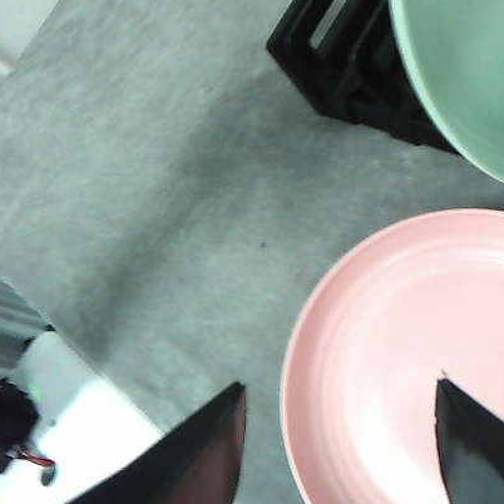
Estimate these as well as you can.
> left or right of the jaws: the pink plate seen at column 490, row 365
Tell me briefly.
The pink plate seen at column 490, row 365? right.
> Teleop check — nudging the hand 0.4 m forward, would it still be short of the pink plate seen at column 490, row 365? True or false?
False
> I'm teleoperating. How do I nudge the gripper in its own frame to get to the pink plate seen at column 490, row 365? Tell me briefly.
You'd move 0.085 m right, 0.095 m down and 0.169 m forward.
